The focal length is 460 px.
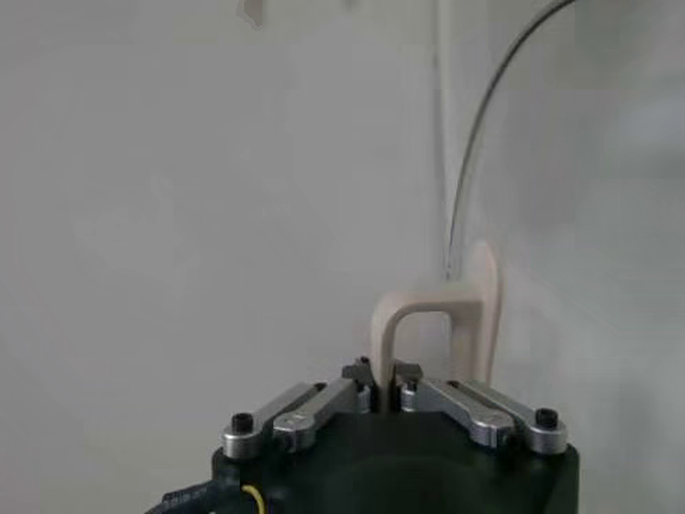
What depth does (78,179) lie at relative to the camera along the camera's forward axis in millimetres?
578

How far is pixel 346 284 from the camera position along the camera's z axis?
63.8 centimetres

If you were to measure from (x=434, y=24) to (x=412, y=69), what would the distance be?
55mm

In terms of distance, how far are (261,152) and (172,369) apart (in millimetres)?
339

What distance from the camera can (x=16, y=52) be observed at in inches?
20.72

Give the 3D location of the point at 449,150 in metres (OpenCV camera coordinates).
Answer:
(0.130, -0.129, 0.552)

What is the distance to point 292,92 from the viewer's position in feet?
1.833

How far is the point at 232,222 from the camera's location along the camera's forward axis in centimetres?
60.5

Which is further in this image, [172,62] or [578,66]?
[172,62]

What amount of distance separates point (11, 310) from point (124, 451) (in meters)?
0.266

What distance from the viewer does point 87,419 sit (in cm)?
68.8

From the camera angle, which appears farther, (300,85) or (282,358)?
(282,358)

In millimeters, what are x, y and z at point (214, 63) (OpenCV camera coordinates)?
(-151, -227, 544)

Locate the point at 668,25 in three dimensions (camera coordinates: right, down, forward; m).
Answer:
(0.141, -0.099, 0.192)

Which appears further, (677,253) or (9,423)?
(9,423)

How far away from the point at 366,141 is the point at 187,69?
0.228 meters

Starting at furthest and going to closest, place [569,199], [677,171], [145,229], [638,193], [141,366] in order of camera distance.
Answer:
[141,366] → [145,229] → [569,199] → [638,193] → [677,171]

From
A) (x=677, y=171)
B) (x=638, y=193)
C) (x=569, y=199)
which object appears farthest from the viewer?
(x=569, y=199)

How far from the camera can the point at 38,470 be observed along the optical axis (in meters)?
0.710

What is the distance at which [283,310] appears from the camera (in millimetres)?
648

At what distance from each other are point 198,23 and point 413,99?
0.873ft

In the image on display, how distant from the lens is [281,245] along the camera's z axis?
0.618 m

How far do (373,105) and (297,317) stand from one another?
0.303 m
